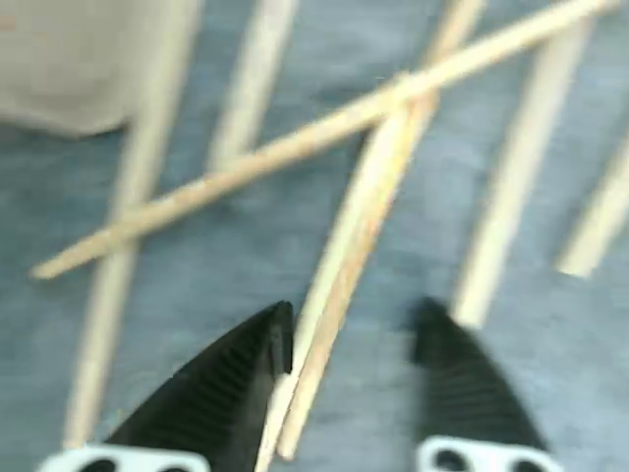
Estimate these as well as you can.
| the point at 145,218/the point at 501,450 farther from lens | the point at 145,218 |
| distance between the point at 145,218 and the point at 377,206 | 0.069 m |
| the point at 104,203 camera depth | 0.135 m |
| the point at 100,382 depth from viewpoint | 0.140 m |
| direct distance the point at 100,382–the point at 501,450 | 0.120 m |
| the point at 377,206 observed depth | 0.132 m |
